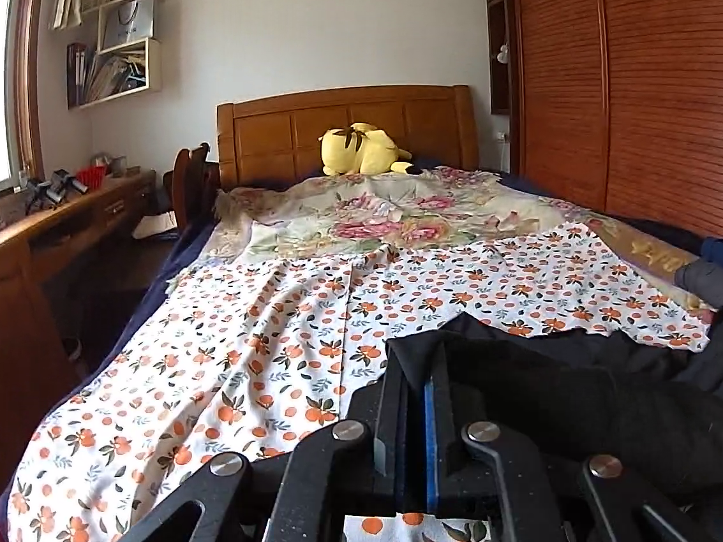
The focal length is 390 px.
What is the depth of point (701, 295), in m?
0.657
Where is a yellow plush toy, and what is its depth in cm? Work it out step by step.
Position in the image: (364, 150)
Edge pixels: (322, 151), (396, 146)
Size in pixels = sqrt((396 - 322)^2 + (151 - 146)^2) = 74 px
True size: about 36.4 cm
Distance from the camera = focal length * true size / size in pixels = 390 * 36.4 / 74 = 191.8 cm
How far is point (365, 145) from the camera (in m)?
1.856
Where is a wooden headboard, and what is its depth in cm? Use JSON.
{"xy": [268, 139], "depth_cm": 190.9}
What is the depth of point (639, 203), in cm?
120.4
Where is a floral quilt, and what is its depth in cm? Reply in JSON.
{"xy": [258, 349], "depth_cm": 61.3}
